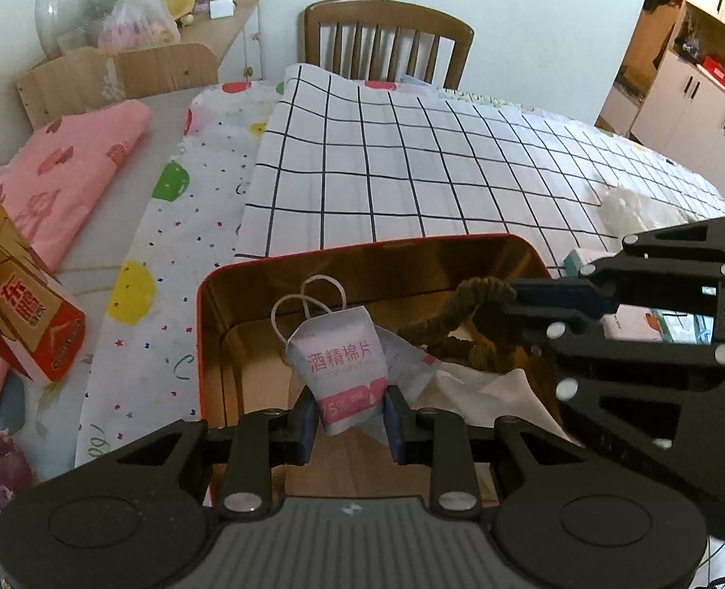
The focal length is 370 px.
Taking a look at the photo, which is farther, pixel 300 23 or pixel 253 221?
pixel 300 23

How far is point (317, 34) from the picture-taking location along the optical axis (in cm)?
81.0

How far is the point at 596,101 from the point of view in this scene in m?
1.075

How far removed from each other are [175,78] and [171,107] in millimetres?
73

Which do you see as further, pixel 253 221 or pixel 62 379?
pixel 253 221

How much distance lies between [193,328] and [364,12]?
956 millimetres

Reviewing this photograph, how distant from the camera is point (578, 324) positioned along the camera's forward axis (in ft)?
0.351

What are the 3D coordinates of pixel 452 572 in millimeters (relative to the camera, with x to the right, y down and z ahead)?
(14, 41, 42)

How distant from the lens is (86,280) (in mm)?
222

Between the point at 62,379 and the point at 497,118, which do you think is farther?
the point at 497,118

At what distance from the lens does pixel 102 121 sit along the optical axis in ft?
0.976

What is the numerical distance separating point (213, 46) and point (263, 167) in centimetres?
37.3

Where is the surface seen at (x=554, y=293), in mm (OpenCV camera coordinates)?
(77, -1, 132)

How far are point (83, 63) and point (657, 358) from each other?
2.017ft

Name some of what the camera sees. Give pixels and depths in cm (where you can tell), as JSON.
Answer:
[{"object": "folded pink cloth", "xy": [76, 152], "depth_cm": 28.0}, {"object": "wooden chair", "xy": [388, 12], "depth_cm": 75.7}, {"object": "brown fuzzy hair tie", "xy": [481, 294]}]

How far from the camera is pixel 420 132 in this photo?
1.183ft

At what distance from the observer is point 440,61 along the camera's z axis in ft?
2.871

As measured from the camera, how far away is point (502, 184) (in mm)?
328
